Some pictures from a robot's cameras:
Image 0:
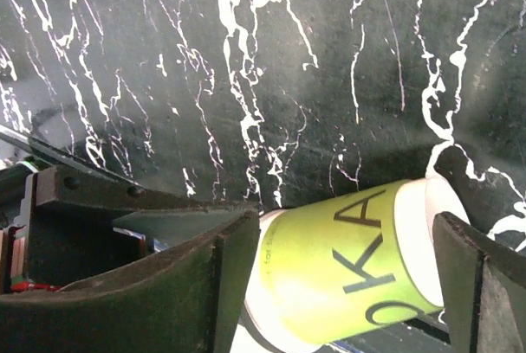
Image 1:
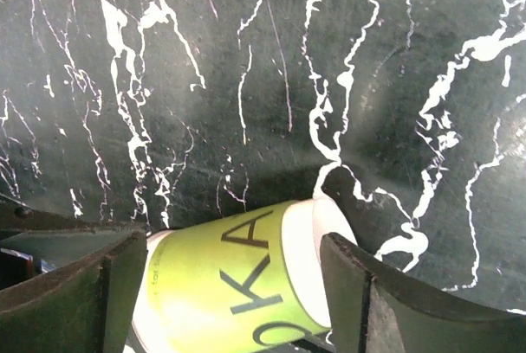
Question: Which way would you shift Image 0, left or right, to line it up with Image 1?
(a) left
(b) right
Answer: a

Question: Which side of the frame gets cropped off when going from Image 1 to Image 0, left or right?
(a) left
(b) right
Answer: b

